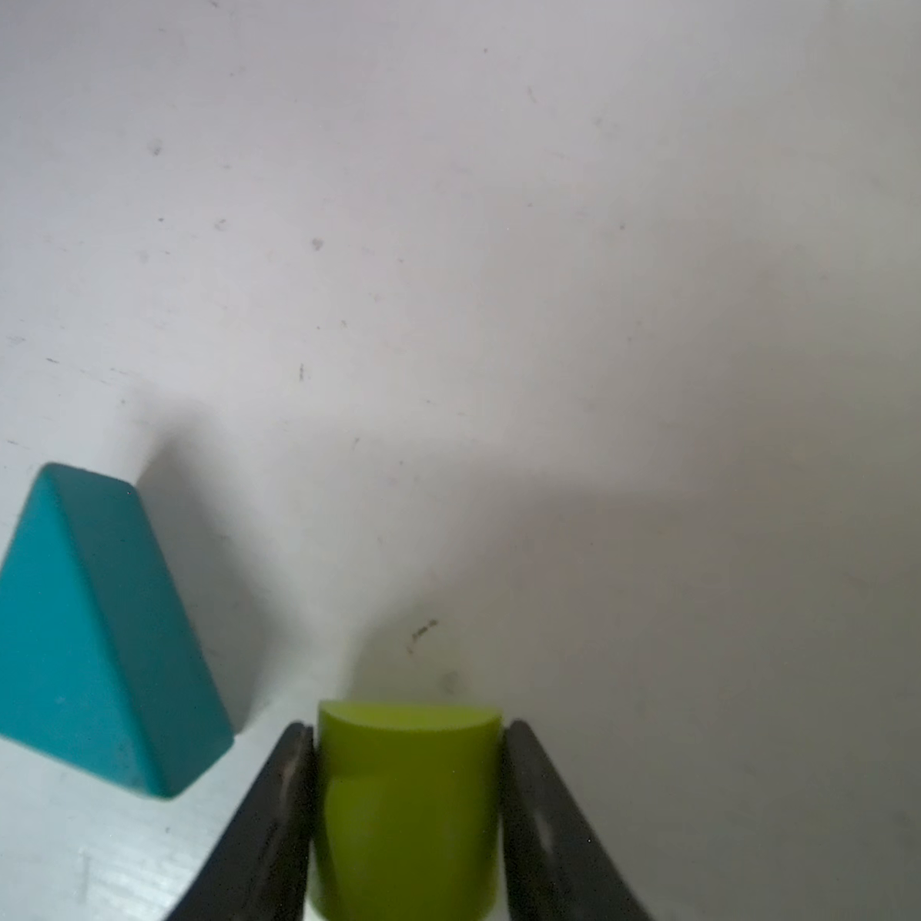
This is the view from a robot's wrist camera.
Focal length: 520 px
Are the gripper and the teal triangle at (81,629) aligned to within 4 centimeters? no
